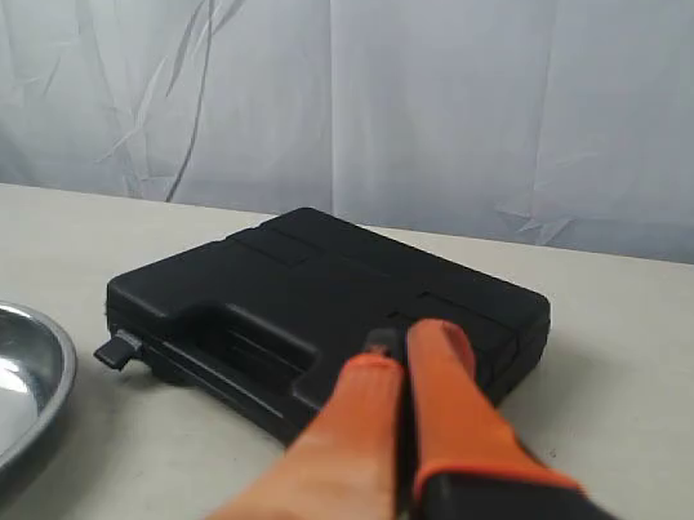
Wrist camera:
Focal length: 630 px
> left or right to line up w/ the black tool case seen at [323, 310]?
left
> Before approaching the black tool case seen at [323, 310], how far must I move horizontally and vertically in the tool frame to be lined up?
left by 55 mm, down by 144 mm
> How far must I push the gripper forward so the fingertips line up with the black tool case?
277 mm
